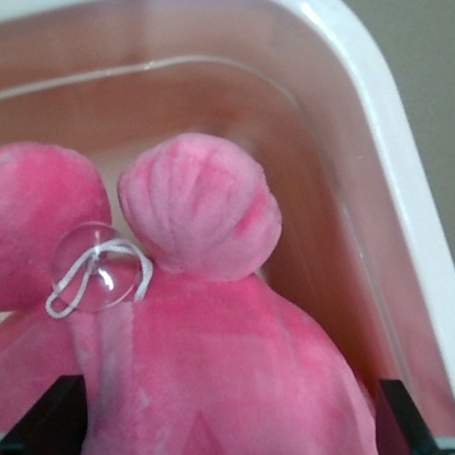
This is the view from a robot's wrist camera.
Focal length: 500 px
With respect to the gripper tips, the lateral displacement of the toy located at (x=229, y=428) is 0.1 centimetres left.
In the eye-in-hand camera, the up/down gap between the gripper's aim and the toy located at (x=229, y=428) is 0.2 centimetres down.
